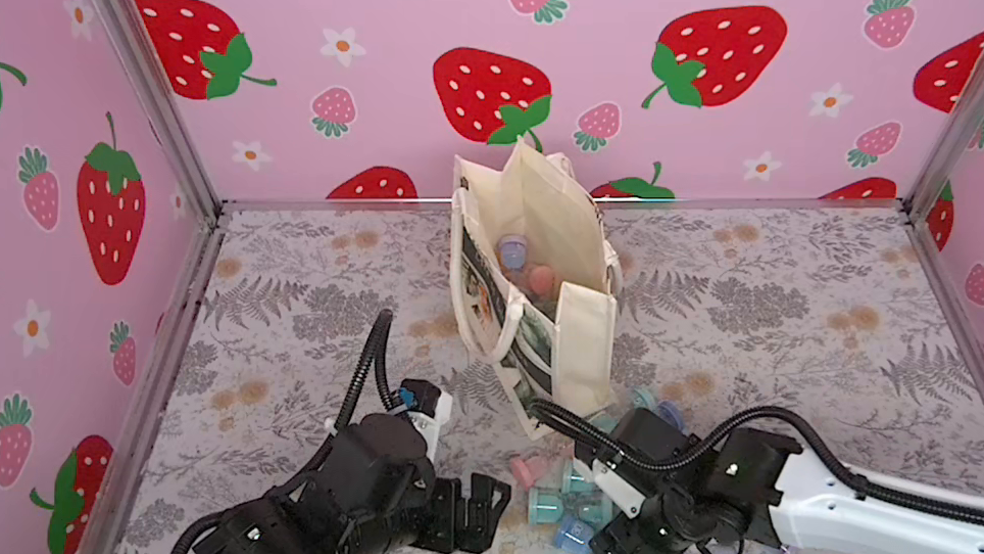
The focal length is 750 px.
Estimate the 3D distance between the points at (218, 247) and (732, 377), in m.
0.811
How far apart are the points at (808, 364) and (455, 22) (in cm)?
68.4
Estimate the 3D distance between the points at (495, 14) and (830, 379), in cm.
68.1
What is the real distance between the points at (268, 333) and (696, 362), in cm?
61.6
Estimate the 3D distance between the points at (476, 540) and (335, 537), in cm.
15.0
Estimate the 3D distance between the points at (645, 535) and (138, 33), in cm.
90.7
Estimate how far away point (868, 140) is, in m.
1.180
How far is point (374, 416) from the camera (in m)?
0.589
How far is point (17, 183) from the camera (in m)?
0.815
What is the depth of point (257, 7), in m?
1.002
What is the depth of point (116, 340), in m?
1.005
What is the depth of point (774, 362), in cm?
104.8
